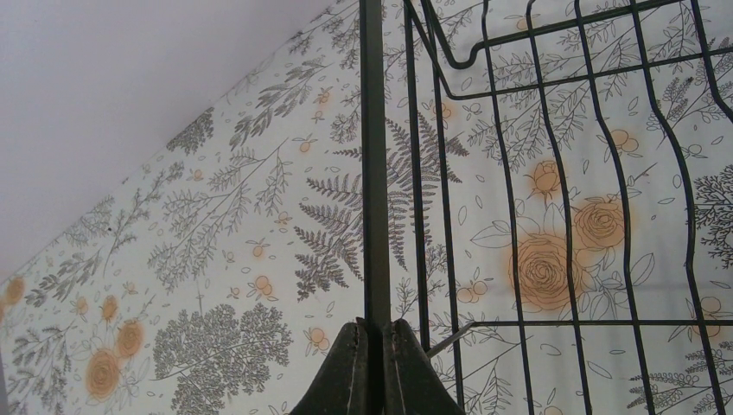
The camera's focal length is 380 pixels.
Q: nearer the camera? the point at (674, 158) or the point at (549, 52)
A: The point at (674, 158).
Q: Give me the range from the camera to the point at (583, 66). Use millimetres.
A: 231 mm.
Q: How much distance separates the camera from the point at (198, 188)? Use millimetres.
A: 322 mm.
